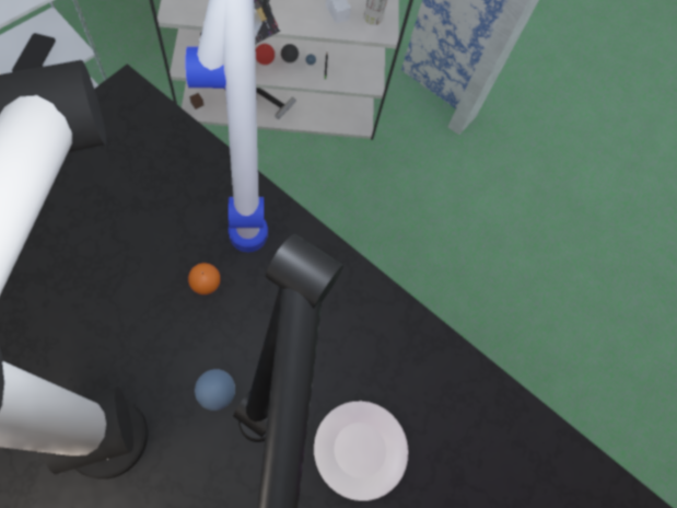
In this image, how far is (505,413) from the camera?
3.801ft

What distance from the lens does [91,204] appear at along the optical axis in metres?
1.231

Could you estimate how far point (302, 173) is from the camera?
2289mm

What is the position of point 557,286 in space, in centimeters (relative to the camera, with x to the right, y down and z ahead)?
(80.2, 11.9, 222.0)

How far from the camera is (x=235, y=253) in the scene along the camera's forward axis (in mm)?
1224

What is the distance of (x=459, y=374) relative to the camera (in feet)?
3.863

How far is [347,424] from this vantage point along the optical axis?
3.647ft

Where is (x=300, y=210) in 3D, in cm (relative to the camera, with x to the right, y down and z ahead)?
(-8.4, -9.4, 127.8)

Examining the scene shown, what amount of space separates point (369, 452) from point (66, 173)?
2.815 ft

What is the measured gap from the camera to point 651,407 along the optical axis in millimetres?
2081

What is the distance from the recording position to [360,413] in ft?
3.663

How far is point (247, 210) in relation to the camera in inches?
43.44

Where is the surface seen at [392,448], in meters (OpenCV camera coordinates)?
(0.098, 0.359, 1.101)

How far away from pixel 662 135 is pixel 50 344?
2.473 m

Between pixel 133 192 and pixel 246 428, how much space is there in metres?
0.560

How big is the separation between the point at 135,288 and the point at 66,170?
0.322 m

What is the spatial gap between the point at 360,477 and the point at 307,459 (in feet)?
0.330
